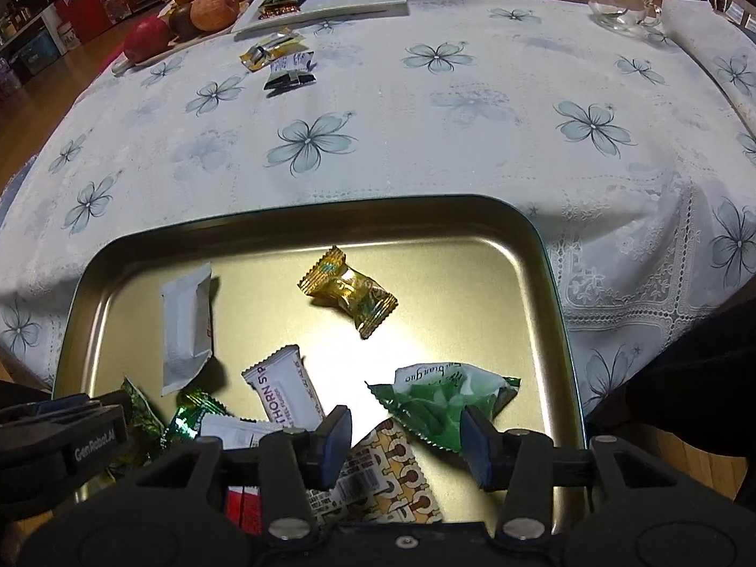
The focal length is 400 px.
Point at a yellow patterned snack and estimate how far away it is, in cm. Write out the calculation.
Position in the image: (332, 280)
Edges: (315, 265), (380, 322)
Size in the image = √((380 - 315)² + (322 - 265)²) = 86 px
True size ≈ 5.1 cm
Distance = focal length × true size / size in the image = 400 × 5.1 / 86 = 23.7 cm
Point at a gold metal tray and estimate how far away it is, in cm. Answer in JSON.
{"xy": [466, 268], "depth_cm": 23.7}
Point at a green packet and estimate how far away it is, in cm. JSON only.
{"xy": [426, 396], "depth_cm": 15.8}
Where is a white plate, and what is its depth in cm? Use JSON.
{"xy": [388, 0], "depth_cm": 43.3}
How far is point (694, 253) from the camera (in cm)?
25.8
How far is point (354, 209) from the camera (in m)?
0.229
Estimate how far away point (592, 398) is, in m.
0.269
